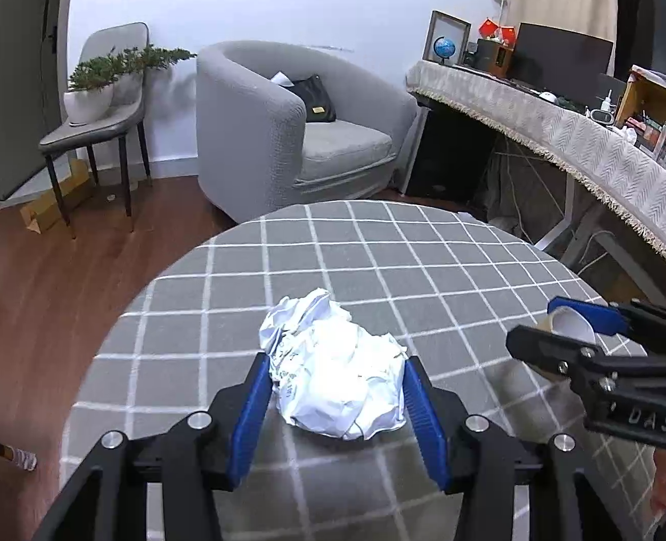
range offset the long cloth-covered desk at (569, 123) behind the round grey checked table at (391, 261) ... 15.1 in
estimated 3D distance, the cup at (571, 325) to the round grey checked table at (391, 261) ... 5.7 in
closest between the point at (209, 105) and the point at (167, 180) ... The point at (209, 105)
